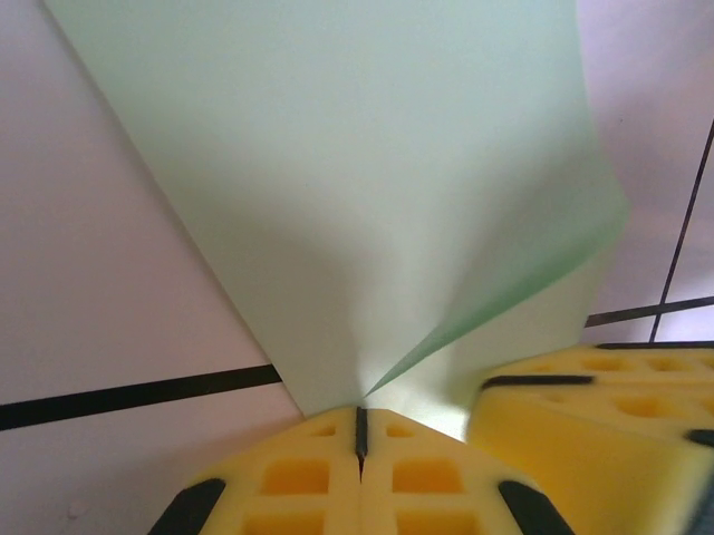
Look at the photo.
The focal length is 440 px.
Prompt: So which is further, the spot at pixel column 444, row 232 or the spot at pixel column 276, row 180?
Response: spot at pixel column 444, row 232

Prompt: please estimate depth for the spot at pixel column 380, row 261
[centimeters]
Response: 8.7

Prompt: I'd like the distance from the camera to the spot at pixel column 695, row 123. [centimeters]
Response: 13.8

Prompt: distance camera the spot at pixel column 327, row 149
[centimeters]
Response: 7.5

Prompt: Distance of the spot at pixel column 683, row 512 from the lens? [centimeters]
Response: 6.5

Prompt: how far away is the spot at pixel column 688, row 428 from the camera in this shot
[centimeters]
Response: 6.9

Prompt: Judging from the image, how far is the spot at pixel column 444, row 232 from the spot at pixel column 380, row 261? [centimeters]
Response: 1.7

